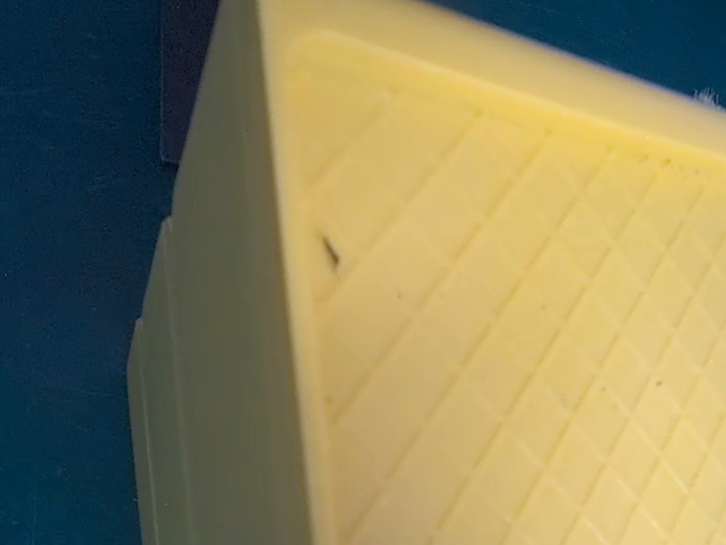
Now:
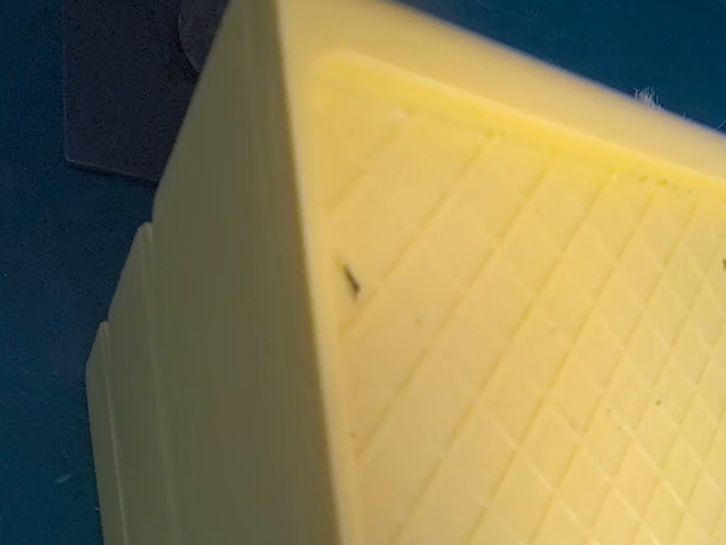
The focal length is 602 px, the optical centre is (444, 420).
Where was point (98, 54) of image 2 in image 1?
[193, 62]
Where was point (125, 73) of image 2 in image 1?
hidden
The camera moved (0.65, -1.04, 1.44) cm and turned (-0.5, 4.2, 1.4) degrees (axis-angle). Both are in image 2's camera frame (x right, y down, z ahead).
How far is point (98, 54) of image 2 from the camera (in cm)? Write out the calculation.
Match in image 1: (193, 62)
Lens distortion: small, but non-square pixels can throw off triangulation
Estimated depth ≈ 25.9 cm
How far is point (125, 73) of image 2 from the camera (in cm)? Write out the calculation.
Match in image 1: hidden, so can't triangulate
Estimated depth ≈ 26.4 cm
